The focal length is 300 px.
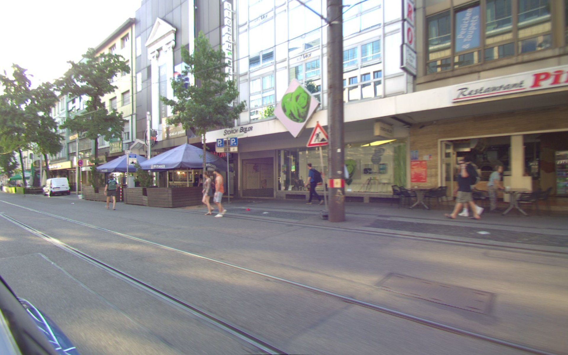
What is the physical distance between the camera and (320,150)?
16160 millimetres

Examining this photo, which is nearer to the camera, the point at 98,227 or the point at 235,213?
the point at 98,227

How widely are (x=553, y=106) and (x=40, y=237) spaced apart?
15.6 metres

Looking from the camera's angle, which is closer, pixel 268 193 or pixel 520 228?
pixel 520 228

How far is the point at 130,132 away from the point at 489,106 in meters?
29.9

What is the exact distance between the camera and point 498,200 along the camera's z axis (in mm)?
9612

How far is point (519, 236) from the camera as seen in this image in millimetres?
6417

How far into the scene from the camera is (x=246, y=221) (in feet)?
32.0

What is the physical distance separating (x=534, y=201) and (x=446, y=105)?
3600 mm

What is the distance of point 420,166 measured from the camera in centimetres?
1173

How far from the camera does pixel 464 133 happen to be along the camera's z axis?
10.8m

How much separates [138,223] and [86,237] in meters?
2.32

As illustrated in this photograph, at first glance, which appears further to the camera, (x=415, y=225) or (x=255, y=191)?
(x=255, y=191)

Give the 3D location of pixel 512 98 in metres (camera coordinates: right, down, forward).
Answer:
(6.29, -2.04, 7.97)

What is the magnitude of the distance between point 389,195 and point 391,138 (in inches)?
98.0

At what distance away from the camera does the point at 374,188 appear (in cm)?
1414

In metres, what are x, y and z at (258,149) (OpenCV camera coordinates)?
(-1.30, -1.62, 18.05)

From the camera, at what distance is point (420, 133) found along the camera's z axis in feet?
38.5

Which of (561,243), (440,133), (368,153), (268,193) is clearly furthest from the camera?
(268,193)

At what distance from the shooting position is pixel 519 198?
353 inches

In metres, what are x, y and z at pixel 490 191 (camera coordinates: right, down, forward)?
(7.00, 0.50, 9.82)

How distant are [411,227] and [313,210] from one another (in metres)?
4.52

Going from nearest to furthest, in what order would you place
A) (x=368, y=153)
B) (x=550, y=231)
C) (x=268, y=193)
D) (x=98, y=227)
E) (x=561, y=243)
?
(x=561, y=243) → (x=550, y=231) → (x=98, y=227) → (x=368, y=153) → (x=268, y=193)
